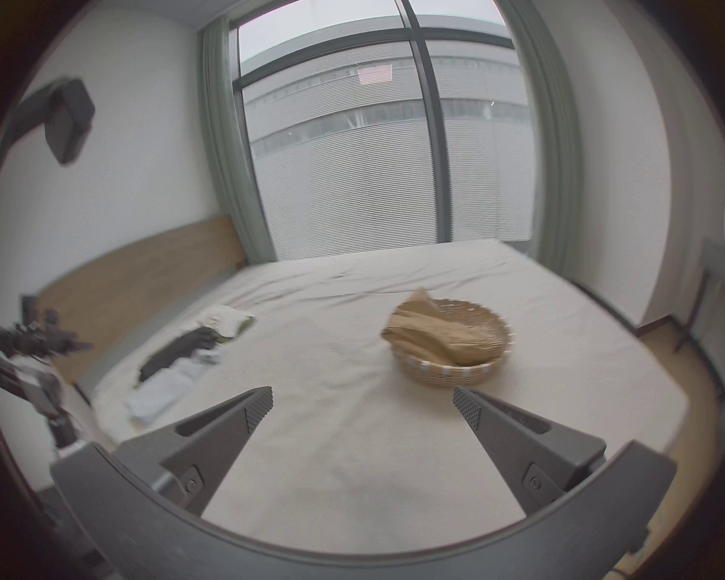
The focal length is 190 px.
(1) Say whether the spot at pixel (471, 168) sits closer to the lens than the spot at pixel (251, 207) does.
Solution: yep
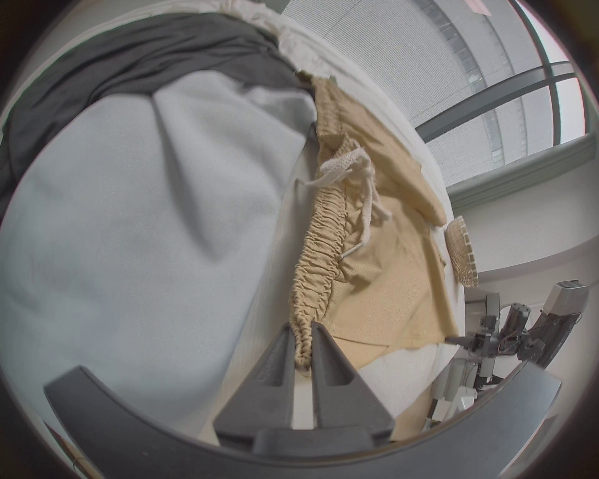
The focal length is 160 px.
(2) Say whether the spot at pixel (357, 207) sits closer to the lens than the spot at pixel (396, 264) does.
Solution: yep
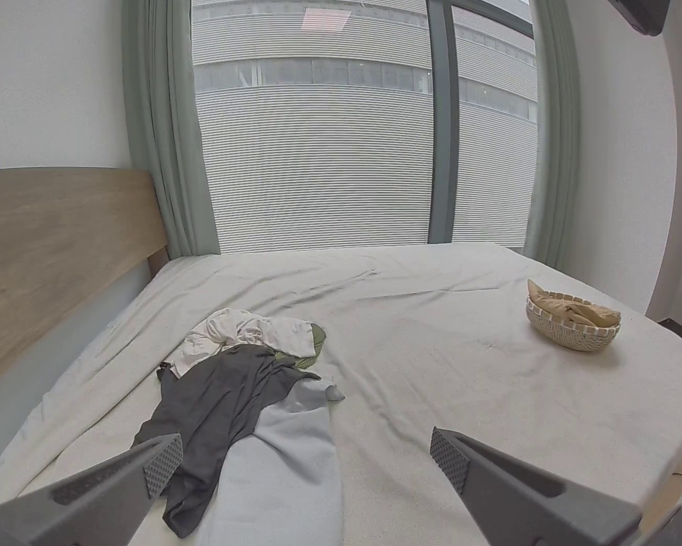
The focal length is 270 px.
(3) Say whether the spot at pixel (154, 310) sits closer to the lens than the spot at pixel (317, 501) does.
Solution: nope
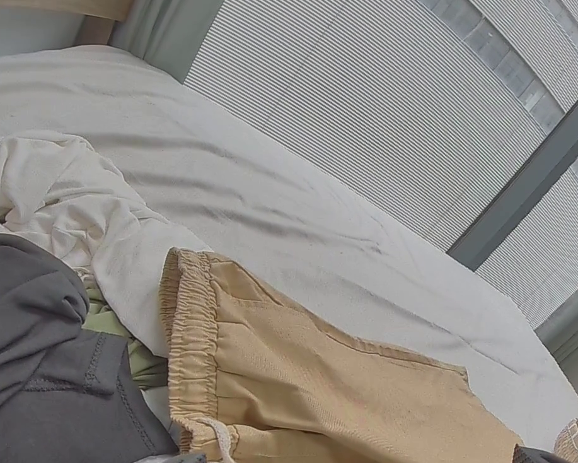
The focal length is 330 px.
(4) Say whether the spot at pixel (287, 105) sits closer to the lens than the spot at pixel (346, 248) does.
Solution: nope
